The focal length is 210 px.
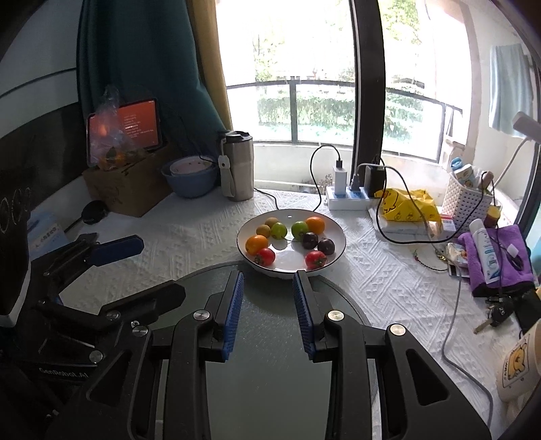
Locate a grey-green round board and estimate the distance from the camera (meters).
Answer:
(271, 355), 0.198 meters

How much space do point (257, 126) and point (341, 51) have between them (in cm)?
109.0

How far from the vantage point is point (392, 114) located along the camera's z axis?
1511mm

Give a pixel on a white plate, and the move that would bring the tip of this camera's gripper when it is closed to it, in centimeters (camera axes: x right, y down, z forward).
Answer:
[338,252], offset (10.7, 1.1, 17.3)

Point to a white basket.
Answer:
(470, 200)

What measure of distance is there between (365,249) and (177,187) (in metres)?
0.45

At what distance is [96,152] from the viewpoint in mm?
402

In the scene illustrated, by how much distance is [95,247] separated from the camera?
134 millimetres

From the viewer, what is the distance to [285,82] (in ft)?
5.18

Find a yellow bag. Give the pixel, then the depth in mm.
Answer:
(406, 206), 330 mm

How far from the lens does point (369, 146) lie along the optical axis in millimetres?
459

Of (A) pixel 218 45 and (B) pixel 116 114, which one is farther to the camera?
(B) pixel 116 114

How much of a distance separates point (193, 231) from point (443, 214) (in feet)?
1.73

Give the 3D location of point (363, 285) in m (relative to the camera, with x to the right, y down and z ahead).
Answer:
(0.139, 0.094, 0.270)

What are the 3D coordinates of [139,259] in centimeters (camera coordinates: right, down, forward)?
(-24.4, 7.2, 33.8)

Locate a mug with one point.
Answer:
(517,366)

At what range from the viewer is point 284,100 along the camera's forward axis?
1690 millimetres

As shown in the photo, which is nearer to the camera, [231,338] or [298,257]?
[231,338]

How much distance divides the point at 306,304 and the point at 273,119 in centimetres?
201.0

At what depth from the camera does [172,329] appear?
0.237 feet

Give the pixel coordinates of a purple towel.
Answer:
[516,241]

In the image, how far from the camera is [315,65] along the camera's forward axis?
1335 mm

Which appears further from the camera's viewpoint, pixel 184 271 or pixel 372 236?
pixel 372 236
